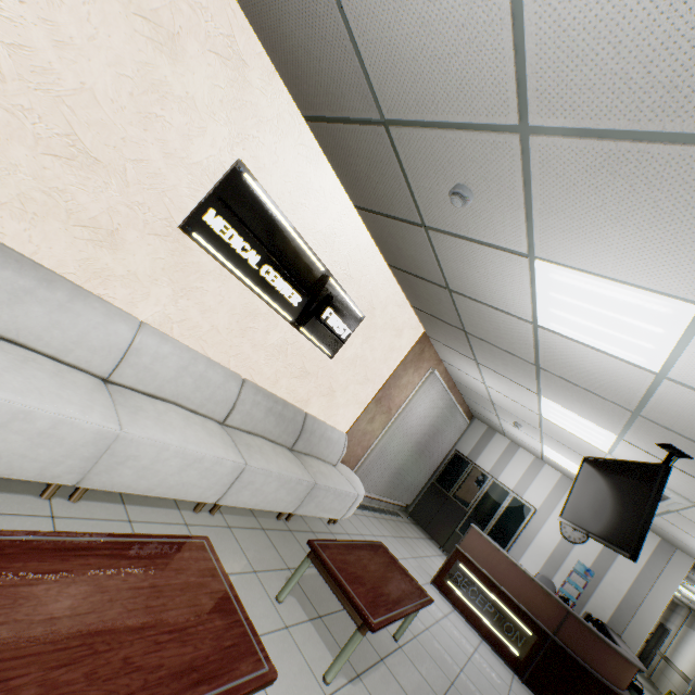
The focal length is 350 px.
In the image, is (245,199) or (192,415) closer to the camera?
(245,199)

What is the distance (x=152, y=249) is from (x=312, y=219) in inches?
60.0

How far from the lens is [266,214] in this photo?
314 centimetres

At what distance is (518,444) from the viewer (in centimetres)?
902

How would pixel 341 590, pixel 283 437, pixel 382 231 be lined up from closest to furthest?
pixel 341 590 → pixel 382 231 → pixel 283 437

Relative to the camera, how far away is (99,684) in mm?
1061

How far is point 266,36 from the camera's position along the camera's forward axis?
8.03 feet

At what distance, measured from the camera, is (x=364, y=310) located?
15.5 feet

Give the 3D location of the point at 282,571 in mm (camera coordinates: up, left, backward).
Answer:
(-2087, 601, -3234)

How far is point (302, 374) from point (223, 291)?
1.61 m

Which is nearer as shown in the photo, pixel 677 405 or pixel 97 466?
pixel 97 466

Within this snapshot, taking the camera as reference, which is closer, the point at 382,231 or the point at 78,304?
the point at 78,304

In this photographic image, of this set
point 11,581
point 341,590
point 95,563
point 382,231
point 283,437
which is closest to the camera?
point 11,581

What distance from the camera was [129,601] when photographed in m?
1.36

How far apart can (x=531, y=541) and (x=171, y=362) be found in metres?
8.98

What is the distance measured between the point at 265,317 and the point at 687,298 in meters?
3.29

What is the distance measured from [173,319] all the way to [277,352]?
1.24m

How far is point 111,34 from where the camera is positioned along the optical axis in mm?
2064

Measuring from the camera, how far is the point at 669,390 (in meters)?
2.79

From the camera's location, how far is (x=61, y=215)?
7.47 feet

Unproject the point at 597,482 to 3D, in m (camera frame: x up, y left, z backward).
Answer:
(-1.49, -2.77, -3.84)

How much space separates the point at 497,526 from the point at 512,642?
10.7ft

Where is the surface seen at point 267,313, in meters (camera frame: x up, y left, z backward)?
(0.36, 0.85, -3.70)
